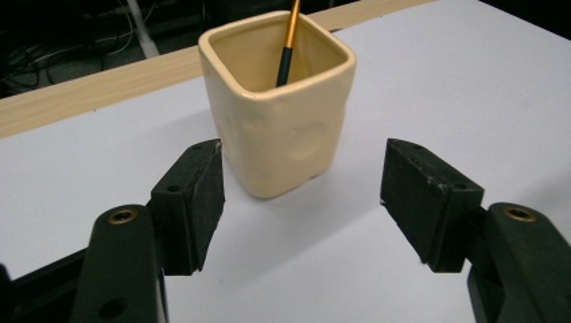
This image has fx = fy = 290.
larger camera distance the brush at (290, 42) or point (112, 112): Point (112, 112).
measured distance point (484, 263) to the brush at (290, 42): 18.9 cm.
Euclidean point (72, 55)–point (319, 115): 181.0 cm.
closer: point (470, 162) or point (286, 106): Point (286, 106).
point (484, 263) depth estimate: 7.0 cm.
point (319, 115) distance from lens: 18.8 cm.
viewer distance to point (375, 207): 24.2 cm.
